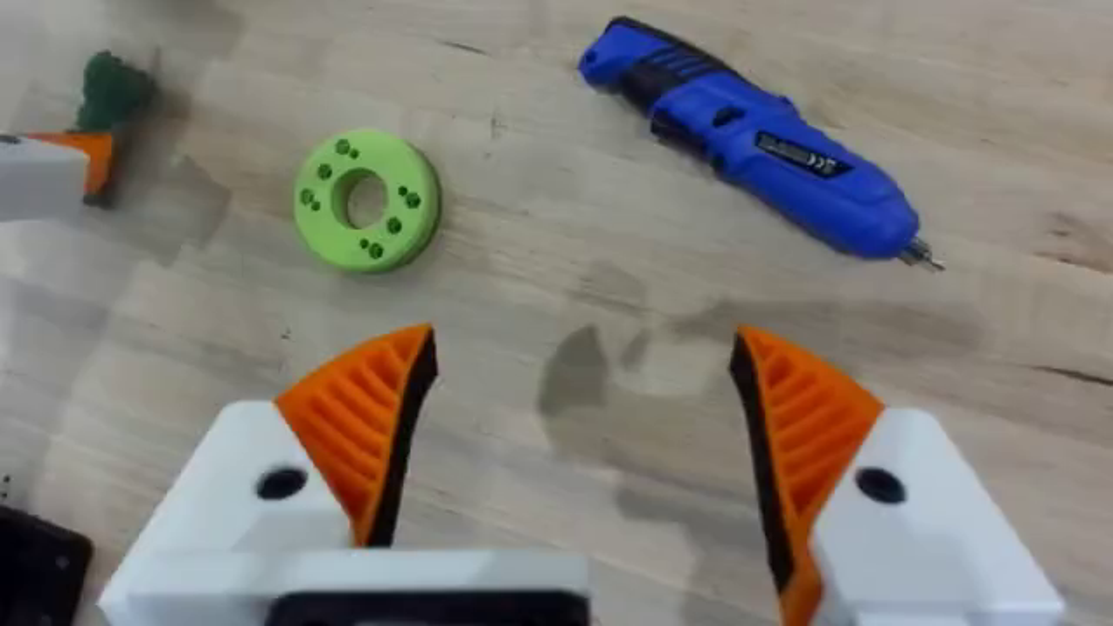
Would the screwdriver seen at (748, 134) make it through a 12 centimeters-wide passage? Yes
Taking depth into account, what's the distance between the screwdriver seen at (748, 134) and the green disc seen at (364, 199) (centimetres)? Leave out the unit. 23.4
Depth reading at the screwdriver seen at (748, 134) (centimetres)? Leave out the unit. 33.0
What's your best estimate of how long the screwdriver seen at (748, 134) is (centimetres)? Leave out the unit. 21.7
